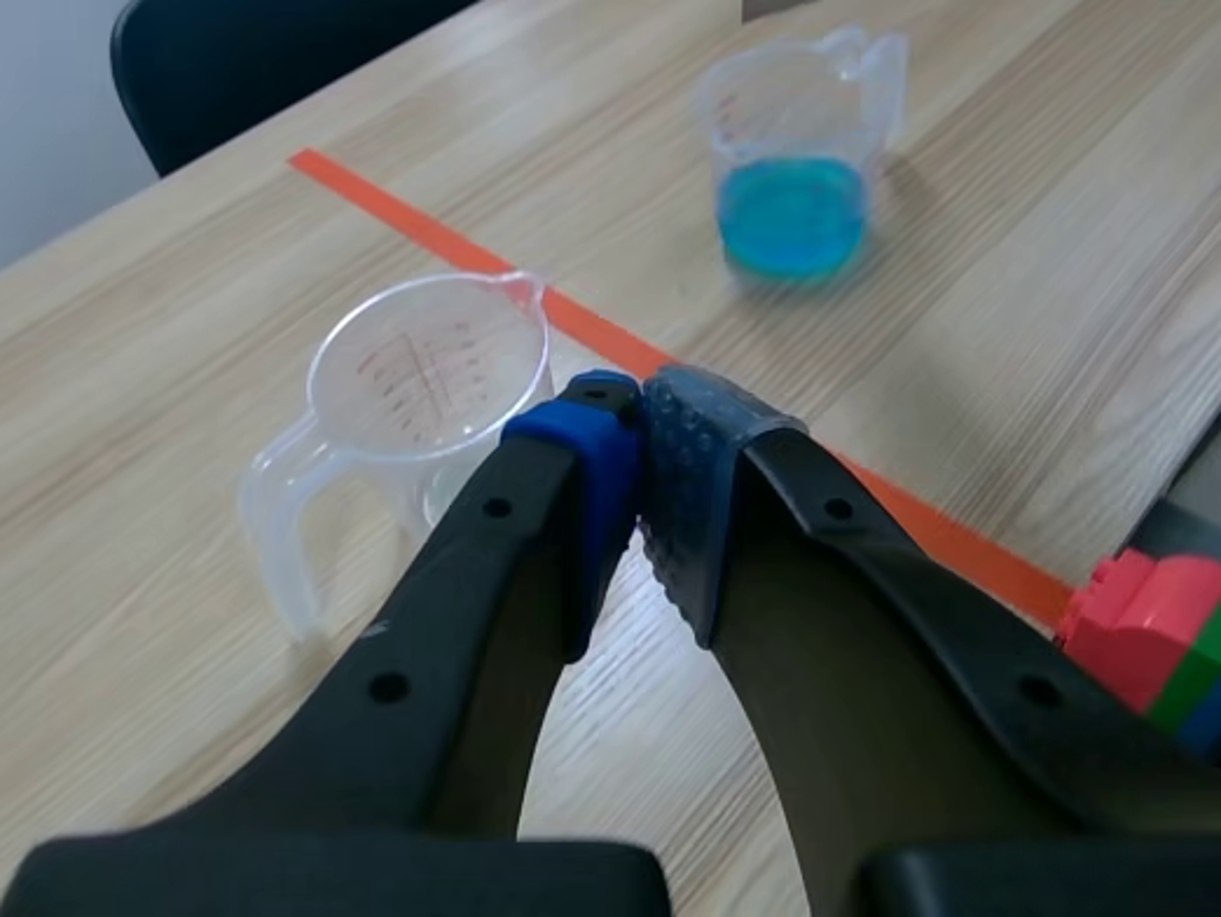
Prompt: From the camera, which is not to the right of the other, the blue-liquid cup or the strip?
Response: the blue-liquid cup

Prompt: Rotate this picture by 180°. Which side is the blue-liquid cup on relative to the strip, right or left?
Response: right

